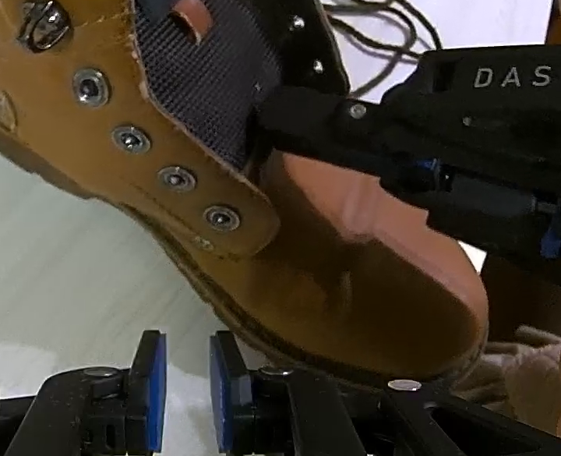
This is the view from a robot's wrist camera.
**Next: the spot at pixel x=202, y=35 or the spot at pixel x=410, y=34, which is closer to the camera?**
spot at pixel x=202, y=35

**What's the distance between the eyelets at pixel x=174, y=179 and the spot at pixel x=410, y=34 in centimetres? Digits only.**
26.2

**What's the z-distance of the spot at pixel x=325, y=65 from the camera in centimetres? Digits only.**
21.7

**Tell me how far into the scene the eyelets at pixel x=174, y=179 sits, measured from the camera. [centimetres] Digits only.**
17.5

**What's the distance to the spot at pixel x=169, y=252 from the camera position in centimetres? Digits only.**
25.7

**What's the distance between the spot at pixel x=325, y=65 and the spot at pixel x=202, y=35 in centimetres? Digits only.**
5.6

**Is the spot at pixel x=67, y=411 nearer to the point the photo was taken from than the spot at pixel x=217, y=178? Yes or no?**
yes

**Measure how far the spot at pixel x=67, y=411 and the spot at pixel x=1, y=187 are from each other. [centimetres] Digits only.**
21.0

